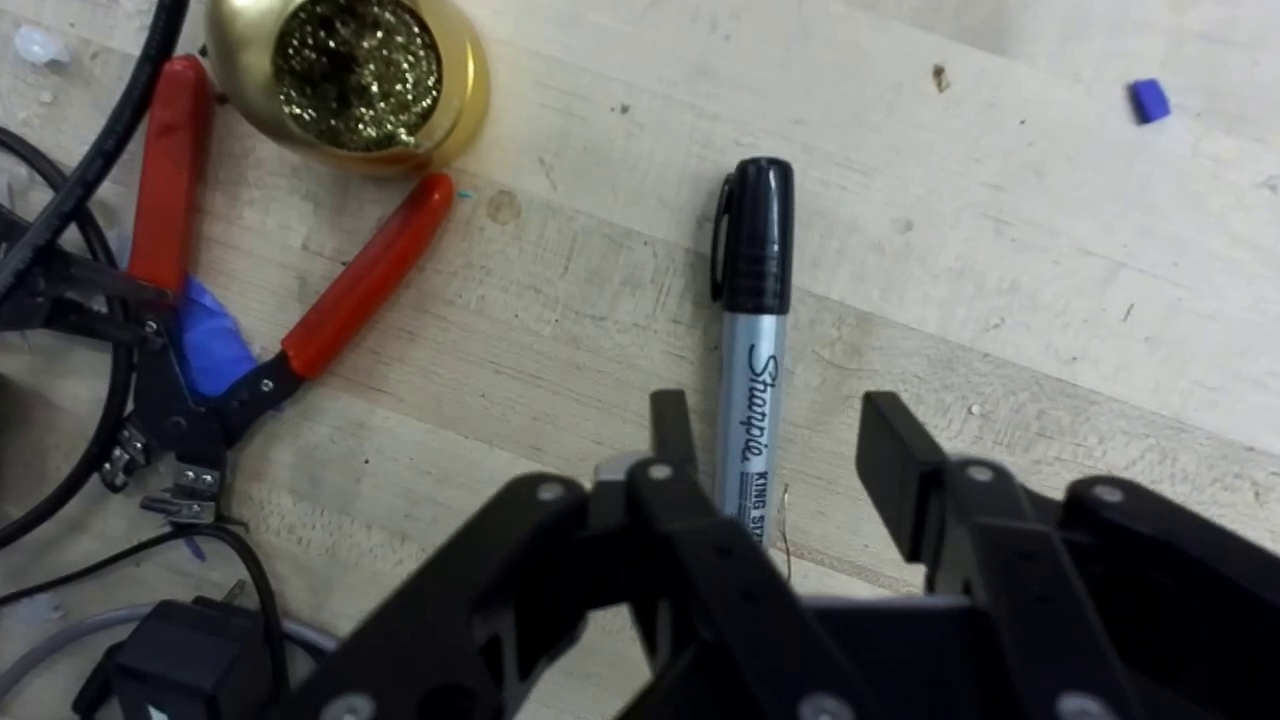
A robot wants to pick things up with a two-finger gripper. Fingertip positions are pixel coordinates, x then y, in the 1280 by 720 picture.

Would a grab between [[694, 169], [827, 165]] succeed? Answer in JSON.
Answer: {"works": false, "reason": "off_balance"}

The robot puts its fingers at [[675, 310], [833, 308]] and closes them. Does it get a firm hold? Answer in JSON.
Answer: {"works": true}

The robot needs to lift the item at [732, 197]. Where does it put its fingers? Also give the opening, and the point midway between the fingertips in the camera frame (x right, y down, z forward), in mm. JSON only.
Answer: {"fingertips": [[689, 346], [816, 347]], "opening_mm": 43, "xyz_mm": [37, -5, 253]}

